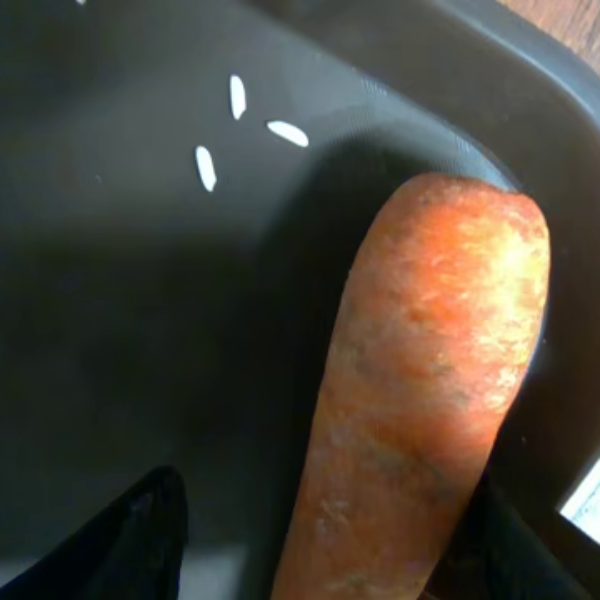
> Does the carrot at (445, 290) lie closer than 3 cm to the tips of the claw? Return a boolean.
False
